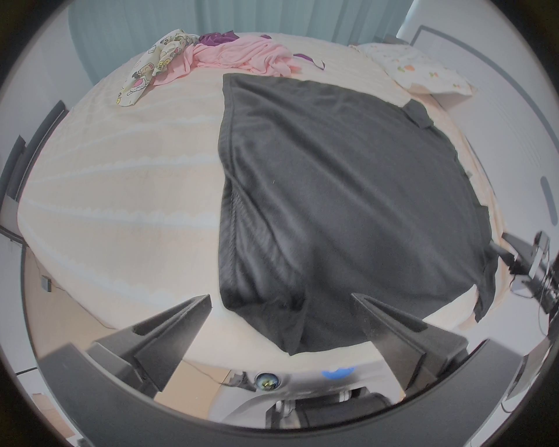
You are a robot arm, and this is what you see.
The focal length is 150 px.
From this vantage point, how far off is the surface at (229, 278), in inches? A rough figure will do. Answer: 5 inches
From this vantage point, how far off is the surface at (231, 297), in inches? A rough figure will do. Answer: 4 inches
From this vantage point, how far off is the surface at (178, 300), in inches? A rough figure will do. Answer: 4 inches
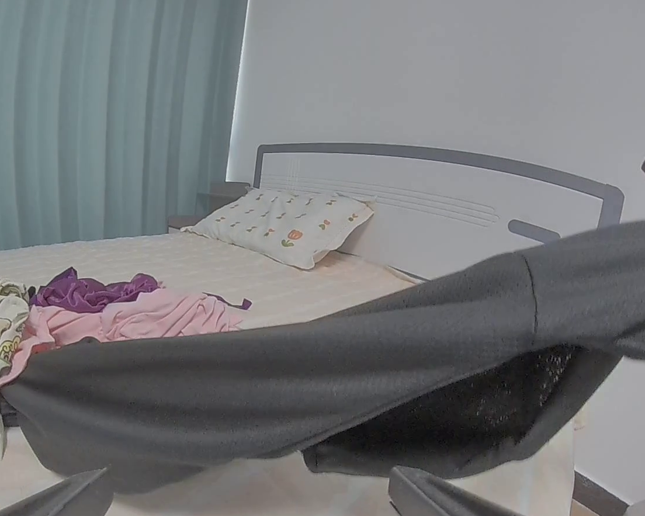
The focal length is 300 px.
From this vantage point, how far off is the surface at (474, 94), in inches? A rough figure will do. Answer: 37 inches
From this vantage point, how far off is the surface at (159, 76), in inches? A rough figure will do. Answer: 53 inches
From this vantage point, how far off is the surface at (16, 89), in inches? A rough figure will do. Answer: 32 inches
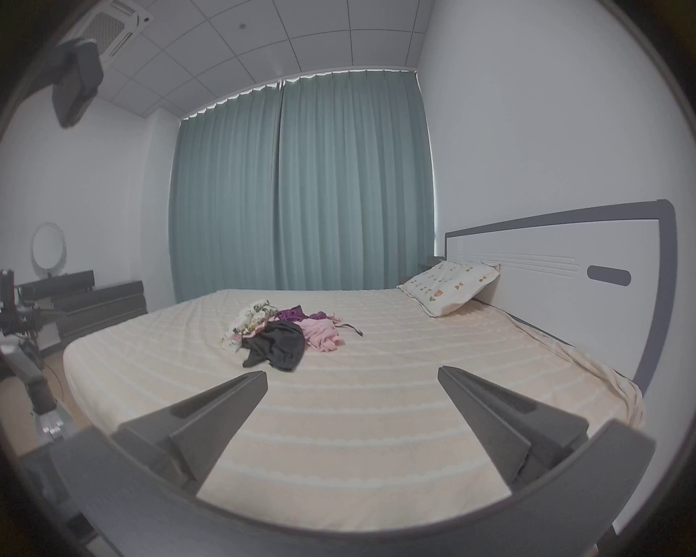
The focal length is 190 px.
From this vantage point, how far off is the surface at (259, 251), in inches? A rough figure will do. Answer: 73 inches
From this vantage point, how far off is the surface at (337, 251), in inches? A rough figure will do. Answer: 72 inches
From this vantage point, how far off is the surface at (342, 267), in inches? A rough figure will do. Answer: 73 inches
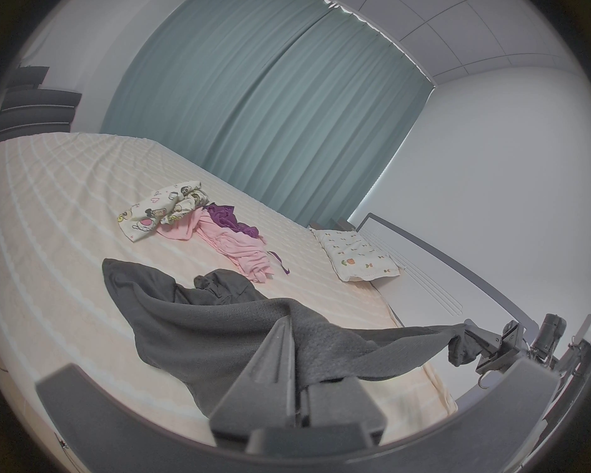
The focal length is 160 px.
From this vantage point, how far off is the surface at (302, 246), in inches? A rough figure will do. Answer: 37 inches
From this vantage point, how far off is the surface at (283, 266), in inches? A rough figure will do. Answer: 24 inches
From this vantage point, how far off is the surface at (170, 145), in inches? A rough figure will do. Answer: 50 inches
